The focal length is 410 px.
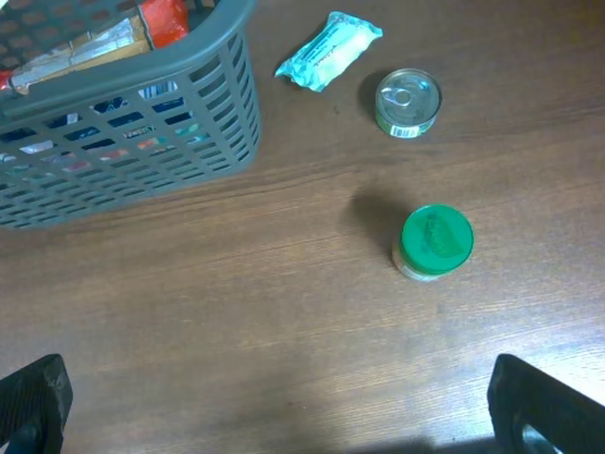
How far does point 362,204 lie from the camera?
0.49 meters

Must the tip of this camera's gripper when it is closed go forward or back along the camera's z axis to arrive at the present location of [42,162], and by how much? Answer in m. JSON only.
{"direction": "forward", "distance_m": 0.227}

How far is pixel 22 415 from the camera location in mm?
75

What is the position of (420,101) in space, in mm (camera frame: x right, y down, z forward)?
(136, -146, 481)

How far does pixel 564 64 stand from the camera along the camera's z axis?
512 mm

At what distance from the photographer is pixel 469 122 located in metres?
0.50

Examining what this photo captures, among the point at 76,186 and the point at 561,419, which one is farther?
the point at 76,186

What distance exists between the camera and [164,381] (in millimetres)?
462

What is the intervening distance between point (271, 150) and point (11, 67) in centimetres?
36.4

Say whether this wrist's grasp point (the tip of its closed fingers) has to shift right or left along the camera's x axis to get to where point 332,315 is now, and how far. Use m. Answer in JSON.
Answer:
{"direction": "right", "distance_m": 0.038}

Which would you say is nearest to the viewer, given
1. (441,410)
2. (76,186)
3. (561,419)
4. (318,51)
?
(561,419)

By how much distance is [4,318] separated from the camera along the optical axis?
1.623ft

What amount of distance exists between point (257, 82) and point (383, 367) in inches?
15.17

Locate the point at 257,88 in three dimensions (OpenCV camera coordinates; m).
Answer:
(-0.060, -0.182, 0.537)

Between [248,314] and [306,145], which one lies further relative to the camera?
[306,145]

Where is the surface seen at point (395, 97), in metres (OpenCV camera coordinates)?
(0.108, -0.151, 0.484)

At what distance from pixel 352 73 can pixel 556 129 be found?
9.91 inches

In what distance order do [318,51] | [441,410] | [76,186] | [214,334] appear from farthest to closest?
[318,51] → [214,334] → [441,410] → [76,186]

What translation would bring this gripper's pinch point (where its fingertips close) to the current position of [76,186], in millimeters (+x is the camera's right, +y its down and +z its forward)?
(-219, -75, 297)

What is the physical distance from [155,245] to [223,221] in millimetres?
91

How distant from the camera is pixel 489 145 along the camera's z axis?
495 millimetres

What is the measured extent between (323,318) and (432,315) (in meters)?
0.12

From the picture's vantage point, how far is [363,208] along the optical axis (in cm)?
49.0

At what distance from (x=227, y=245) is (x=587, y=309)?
401mm

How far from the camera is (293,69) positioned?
0.51 metres

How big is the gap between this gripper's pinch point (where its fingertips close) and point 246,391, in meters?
0.39

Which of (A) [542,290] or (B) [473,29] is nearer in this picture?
(A) [542,290]
